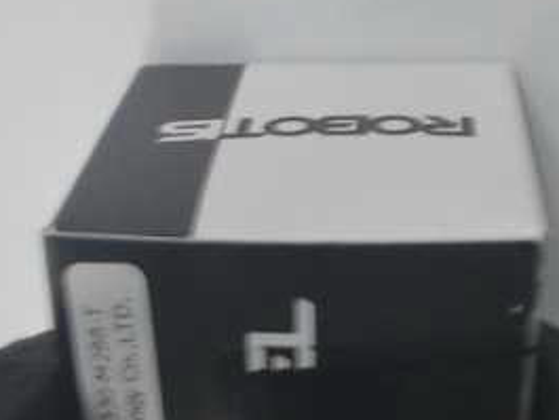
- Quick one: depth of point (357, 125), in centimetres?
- 15.1 cm
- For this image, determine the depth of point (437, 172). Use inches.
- 5.4 in
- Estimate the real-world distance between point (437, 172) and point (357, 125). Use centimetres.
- 1.6 cm
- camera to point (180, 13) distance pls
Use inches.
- 6.9 in
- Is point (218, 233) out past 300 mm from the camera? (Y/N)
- N
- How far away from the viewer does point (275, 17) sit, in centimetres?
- 17.5 cm
